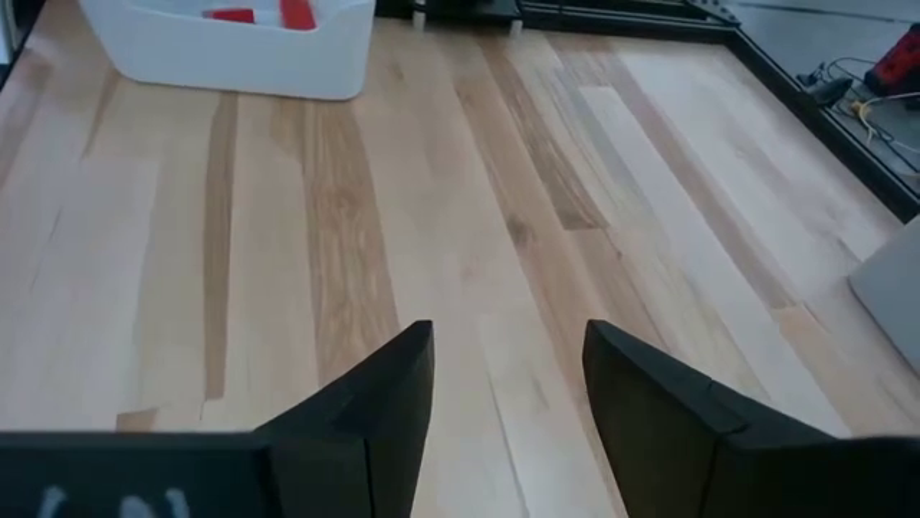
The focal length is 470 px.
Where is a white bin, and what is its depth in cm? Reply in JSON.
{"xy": [170, 48], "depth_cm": 32.0}
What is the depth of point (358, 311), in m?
0.27
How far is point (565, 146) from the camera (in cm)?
40.2
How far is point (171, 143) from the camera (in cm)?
31.2
